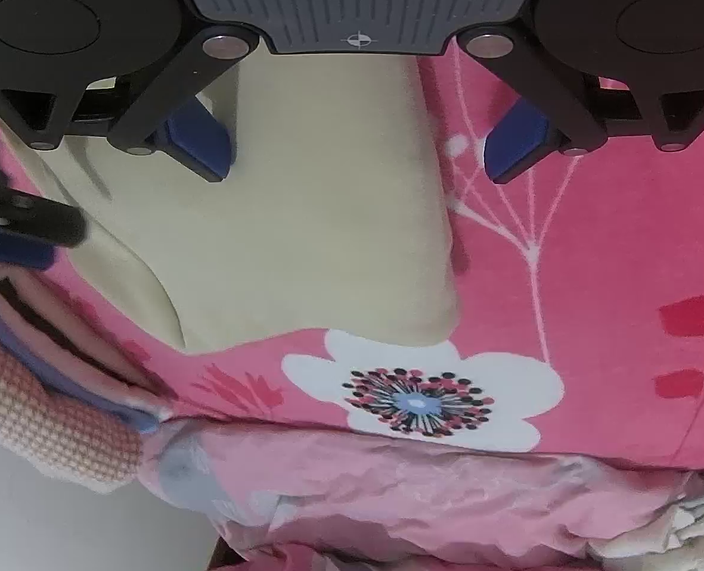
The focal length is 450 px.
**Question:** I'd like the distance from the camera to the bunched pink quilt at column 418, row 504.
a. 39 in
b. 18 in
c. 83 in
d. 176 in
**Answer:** b

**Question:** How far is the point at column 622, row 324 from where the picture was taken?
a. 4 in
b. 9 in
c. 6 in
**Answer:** b

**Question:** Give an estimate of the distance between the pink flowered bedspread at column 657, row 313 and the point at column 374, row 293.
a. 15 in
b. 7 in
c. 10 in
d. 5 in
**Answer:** b

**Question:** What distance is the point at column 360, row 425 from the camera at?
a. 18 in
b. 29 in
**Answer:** a

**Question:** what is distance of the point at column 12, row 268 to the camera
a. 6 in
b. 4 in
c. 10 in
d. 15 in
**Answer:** d

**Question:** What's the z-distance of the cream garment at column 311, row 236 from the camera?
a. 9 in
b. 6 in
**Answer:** b

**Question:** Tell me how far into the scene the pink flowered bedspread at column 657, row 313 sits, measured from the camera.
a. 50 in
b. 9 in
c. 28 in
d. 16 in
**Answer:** b

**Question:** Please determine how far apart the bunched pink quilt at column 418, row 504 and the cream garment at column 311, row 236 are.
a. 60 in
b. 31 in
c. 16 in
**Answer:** c

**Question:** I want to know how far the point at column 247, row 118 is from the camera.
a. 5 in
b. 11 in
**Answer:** a

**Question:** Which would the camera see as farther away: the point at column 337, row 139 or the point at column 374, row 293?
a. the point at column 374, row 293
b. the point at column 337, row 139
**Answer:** a

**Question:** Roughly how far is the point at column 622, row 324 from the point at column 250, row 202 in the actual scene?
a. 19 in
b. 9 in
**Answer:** b

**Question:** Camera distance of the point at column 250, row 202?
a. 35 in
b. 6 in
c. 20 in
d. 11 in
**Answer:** b

